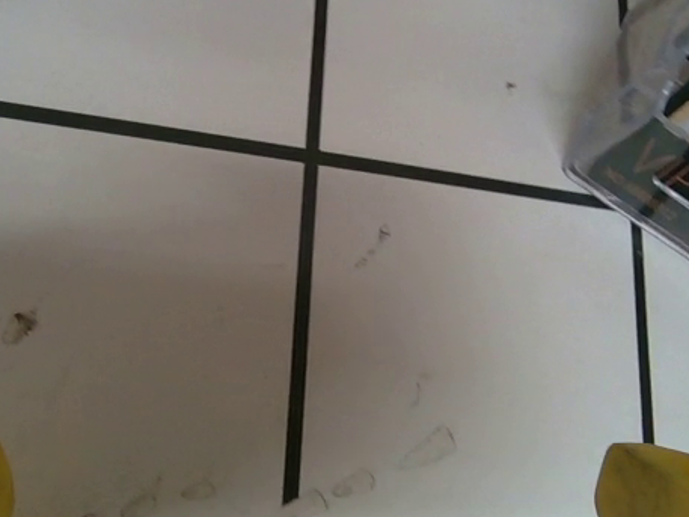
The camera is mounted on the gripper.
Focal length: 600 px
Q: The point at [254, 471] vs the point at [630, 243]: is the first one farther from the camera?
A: nope
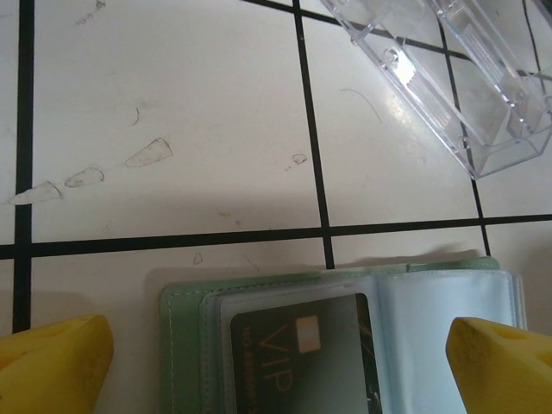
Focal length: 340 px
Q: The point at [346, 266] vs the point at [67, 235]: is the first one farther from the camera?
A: yep
